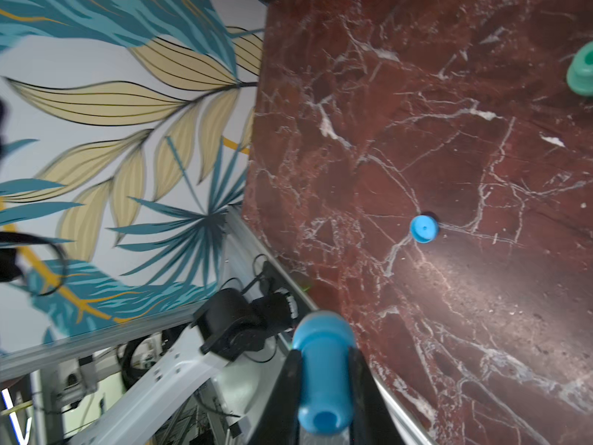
Prompt: Give me the width of the blue cap @ <424, 226>, please.
Response: 0.027 m.

Prompt: camera to the blue cap @ <424, 226> distance pls
Response: 0.258 m.

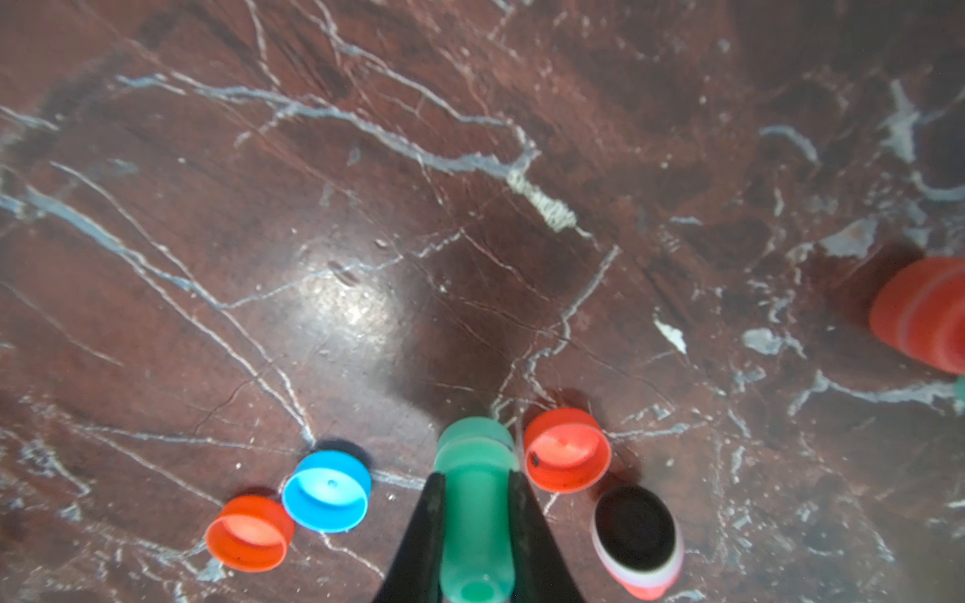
Prompt: Give me the width of the red cap @ <564, 442>, please.
Response: 0.027 m.

Prompt: camera to the red cap @ <564, 442> distance pls
Response: 0.110 m.

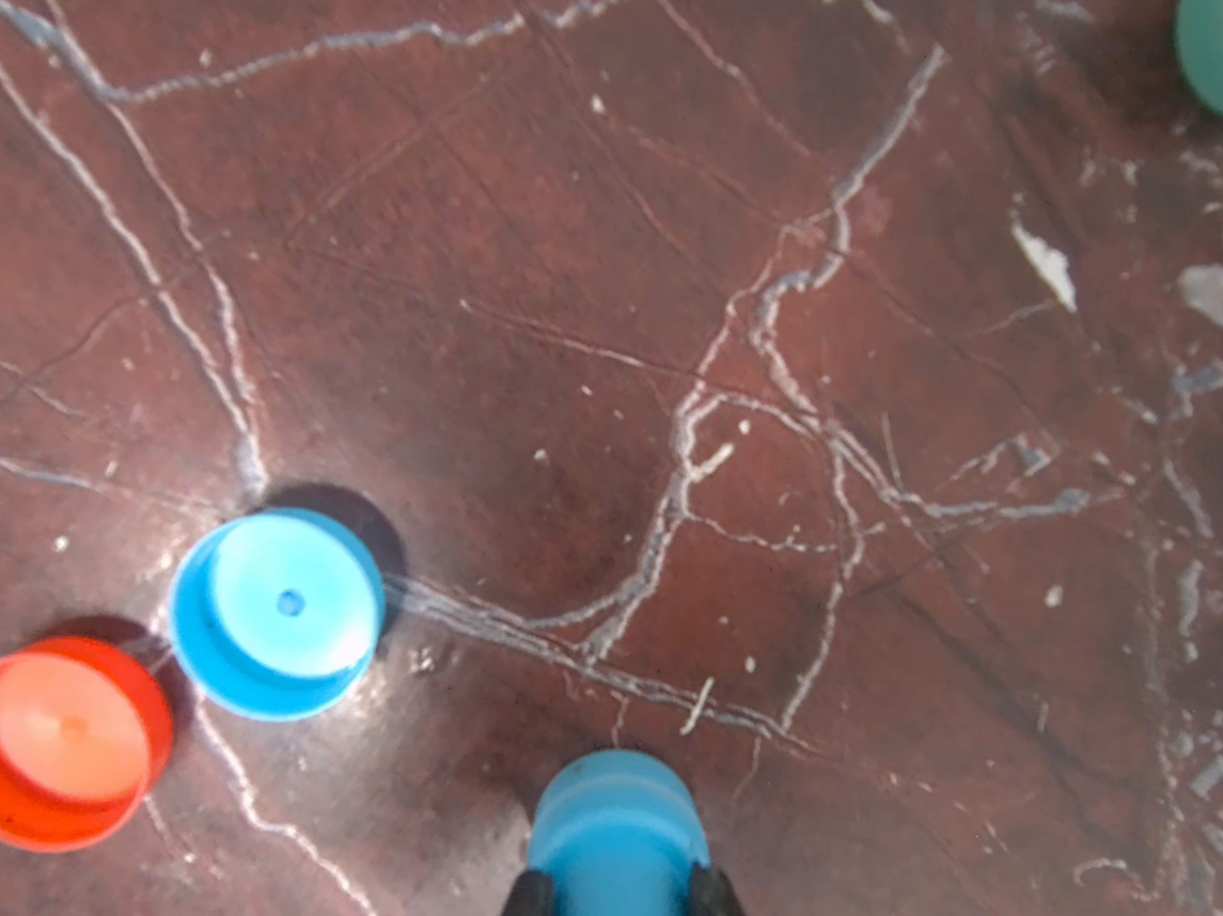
Prompt: camera to the red cap @ <51, 729> distance pls
Response: 0.100 m.

